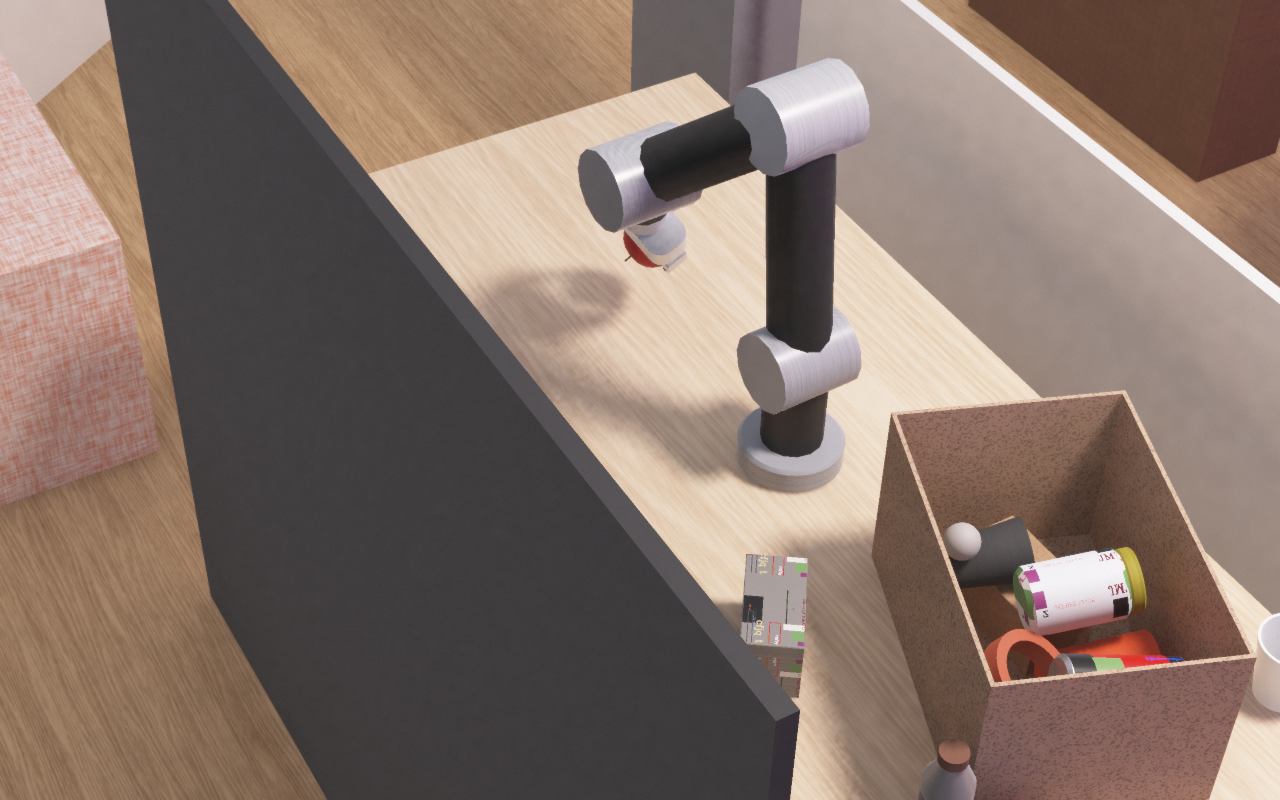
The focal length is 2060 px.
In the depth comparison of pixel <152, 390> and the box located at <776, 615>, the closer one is the box located at <776, 615>.
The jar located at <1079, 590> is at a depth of 2.1 metres.
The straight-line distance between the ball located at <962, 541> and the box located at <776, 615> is 0.2 metres.
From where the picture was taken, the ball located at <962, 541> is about 2.1 metres away.
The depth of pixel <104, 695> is 3.1 metres.
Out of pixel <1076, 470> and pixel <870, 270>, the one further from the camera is pixel <870, 270>.
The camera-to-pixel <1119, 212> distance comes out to 2.6 metres.
